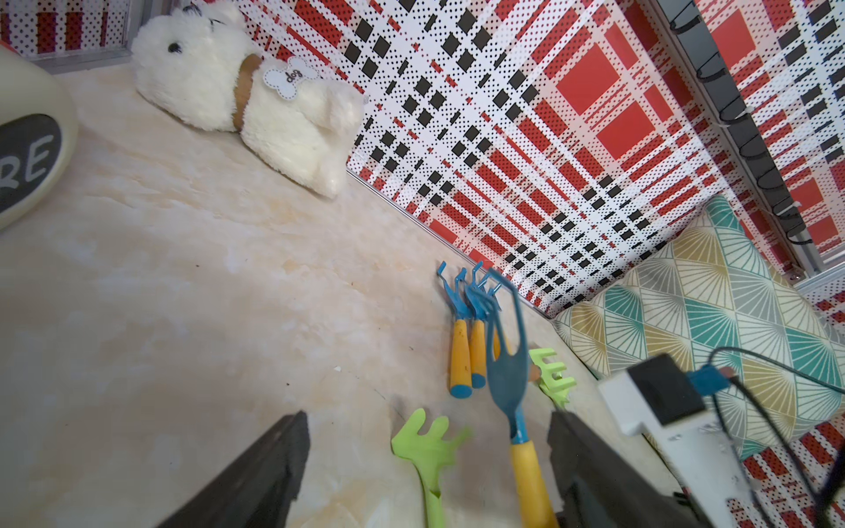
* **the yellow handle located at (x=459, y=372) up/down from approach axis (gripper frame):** 17.6 centimetres down
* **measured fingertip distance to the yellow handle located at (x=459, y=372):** 26.2 centimetres
